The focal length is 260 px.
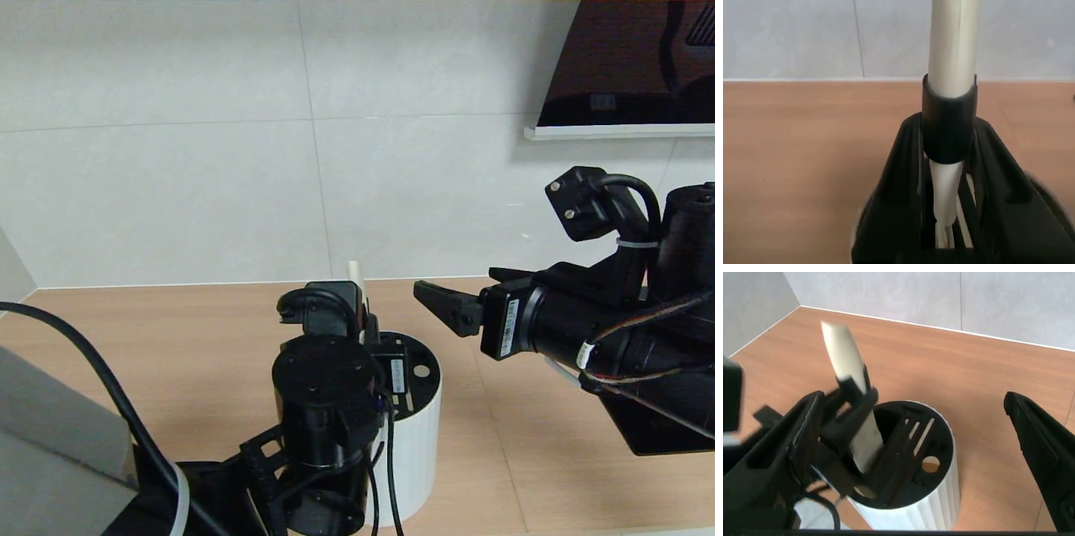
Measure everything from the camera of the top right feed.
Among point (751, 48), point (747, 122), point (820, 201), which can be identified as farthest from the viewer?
point (751, 48)

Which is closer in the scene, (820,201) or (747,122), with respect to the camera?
(820,201)

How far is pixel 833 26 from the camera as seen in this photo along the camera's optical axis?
0.611 metres

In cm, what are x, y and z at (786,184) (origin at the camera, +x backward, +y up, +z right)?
(-42.7, -8.2, -17.4)

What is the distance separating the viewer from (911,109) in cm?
57.6

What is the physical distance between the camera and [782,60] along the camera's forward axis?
2.184 ft

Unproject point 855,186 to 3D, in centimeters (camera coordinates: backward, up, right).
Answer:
(-42.5, -8.7, -6.7)

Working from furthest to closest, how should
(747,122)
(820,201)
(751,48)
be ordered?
1. (751,48)
2. (747,122)
3. (820,201)

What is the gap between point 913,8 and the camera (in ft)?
1.903

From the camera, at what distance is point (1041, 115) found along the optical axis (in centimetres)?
58.8

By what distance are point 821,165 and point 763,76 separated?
0.368 meters

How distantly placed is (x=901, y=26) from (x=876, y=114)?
8.46 inches

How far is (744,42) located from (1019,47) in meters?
0.657

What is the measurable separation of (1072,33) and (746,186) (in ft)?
2.544

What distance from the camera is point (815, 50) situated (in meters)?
0.649

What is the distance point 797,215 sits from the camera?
1.274 feet

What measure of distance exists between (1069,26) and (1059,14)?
0.156 feet

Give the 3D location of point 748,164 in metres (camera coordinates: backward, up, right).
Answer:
(-0.456, -0.053, -0.246)

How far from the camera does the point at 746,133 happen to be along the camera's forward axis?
0.509m

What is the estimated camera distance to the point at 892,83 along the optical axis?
65.4 cm

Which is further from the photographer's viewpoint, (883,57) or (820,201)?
(883,57)

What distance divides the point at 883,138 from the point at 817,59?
29.9 centimetres

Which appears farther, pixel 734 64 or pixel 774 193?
pixel 734 64
